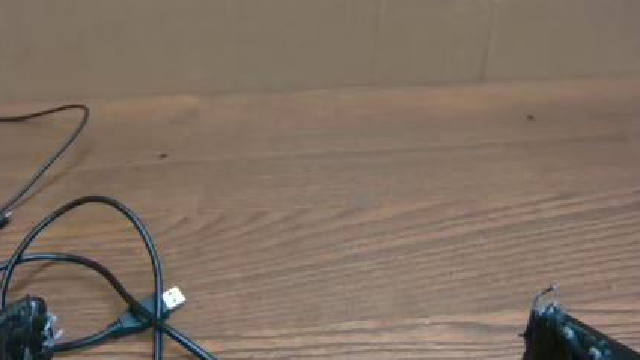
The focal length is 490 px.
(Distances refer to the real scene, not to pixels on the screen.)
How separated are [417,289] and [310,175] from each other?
159 mm

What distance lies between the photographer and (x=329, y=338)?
0.984 feet

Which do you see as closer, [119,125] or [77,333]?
[77,333]

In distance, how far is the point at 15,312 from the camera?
0.083m

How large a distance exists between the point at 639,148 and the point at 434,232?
10.52 inches

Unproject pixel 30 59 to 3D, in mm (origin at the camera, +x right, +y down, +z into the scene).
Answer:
(-345, -143, 557)

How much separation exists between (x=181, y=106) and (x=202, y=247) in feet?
0.859

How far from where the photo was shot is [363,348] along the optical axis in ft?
0.966

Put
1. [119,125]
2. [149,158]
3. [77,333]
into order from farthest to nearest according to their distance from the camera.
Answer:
[119,125]
[149,158]
[77,333]

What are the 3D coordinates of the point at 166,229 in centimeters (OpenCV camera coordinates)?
(-12.2, 3.9, 38.3)

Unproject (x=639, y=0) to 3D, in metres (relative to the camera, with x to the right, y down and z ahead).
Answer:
(0.401, -0.226, 0.620)

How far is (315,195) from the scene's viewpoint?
426mm

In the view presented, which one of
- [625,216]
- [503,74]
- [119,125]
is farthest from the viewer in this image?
[503,74]

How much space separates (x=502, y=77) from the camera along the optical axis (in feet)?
2.129

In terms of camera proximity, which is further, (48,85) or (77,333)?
(48,85)

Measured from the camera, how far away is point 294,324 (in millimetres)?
308

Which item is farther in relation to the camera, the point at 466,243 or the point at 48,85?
the point at 48,85

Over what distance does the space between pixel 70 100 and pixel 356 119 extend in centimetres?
35.4

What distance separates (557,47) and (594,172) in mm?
249

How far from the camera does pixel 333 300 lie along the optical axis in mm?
325

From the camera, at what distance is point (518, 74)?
0.649 metres

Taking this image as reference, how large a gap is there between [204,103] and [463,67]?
333mm

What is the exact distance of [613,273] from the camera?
0.351 metres
